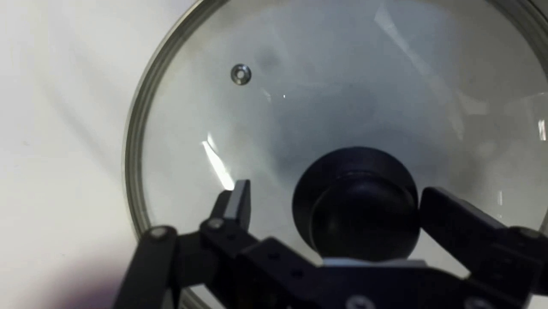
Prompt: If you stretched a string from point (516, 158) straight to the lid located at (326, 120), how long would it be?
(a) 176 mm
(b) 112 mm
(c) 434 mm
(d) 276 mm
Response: b

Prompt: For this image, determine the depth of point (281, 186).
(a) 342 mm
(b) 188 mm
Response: b

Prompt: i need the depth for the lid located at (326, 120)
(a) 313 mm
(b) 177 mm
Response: b

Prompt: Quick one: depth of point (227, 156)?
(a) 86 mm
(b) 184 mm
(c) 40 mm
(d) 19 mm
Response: b

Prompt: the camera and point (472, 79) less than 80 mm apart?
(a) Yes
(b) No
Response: b

